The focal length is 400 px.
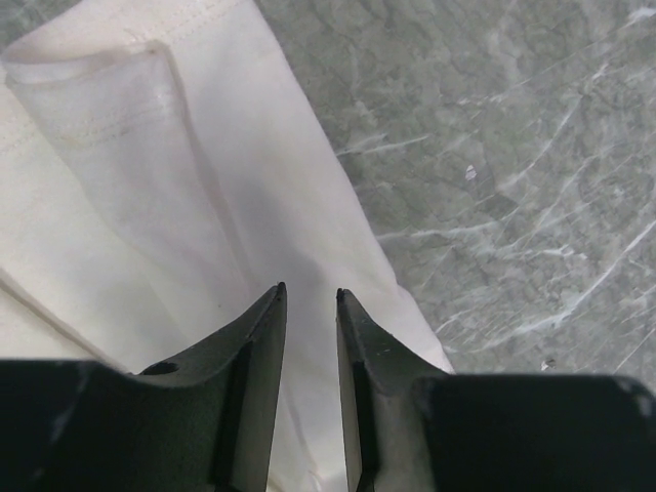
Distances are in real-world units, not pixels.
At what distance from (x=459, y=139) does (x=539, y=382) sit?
0.577 feet

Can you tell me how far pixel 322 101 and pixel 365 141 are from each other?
0.085 feet

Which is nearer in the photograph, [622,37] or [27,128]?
[27,128]

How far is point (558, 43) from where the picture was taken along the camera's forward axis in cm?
19.0

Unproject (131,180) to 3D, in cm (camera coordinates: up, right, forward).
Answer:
(2.5, -7.1, 14.5)

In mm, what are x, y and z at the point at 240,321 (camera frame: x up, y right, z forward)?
(-19, -23, 107)

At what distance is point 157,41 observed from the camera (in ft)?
0.434

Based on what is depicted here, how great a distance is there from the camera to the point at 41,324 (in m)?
0.151

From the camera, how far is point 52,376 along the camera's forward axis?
0.033 metres

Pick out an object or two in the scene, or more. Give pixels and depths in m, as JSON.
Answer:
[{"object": "cloth", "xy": [154, 206], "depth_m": 0.151}]

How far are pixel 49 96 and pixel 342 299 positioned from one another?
4.51 inches

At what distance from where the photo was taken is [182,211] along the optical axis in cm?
15.6

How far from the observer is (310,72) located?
15.5cm

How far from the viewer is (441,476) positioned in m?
0.030

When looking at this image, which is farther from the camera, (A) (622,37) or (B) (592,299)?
(B) (592,299)

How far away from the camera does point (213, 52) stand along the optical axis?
0.139 metres

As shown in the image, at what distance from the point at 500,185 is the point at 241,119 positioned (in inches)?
5.45

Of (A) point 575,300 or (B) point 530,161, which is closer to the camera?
(B) point 530,161
